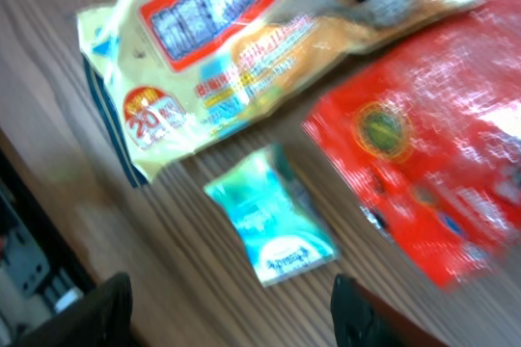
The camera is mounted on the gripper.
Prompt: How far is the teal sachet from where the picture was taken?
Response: 17.7 centimeters.

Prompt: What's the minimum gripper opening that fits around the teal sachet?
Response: 5.0 centimeters.

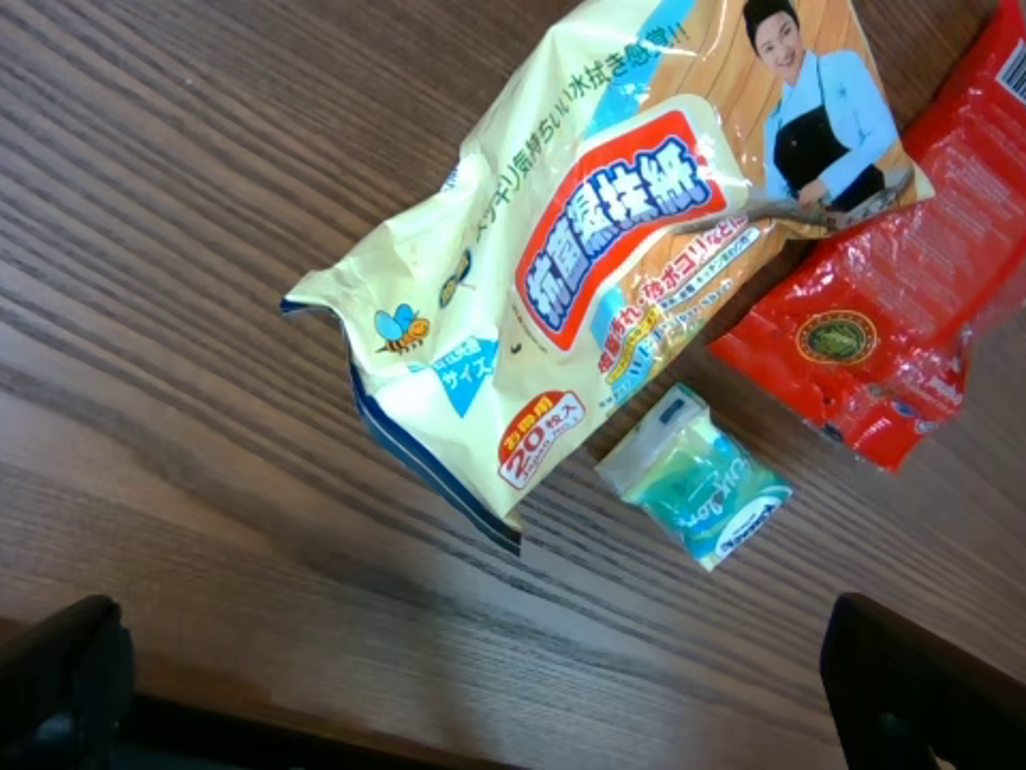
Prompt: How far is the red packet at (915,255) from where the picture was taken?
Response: 25.6 centimeters.

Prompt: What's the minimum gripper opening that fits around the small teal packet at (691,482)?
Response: 4.4 centimeters.

